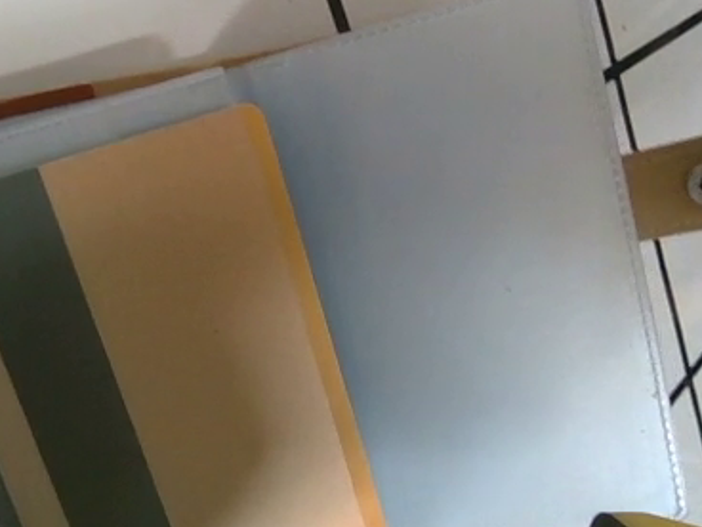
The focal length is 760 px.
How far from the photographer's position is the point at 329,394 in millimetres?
120

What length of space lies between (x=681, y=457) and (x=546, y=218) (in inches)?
6.22

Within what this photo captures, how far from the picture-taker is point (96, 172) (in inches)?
3.72

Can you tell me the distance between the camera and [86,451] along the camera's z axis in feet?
0.299

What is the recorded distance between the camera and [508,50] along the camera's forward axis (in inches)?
4.79

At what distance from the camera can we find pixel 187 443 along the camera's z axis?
0.101 metres

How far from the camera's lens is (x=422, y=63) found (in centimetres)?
12.3

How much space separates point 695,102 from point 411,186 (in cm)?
17.1

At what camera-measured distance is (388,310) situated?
0.129 m

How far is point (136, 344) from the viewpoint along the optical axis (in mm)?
97

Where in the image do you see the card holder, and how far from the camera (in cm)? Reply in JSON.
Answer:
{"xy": [474, 249], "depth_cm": 12.8}

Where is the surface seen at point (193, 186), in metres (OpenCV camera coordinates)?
(-0.022, -0.011, 0.105)

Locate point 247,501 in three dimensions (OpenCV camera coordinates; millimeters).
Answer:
(-15, 34, 107)

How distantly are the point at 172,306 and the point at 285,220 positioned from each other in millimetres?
24

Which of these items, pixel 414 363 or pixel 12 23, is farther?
pixel 414 363

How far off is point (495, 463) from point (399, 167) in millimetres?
54

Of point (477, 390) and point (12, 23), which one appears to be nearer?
point (12, 23)
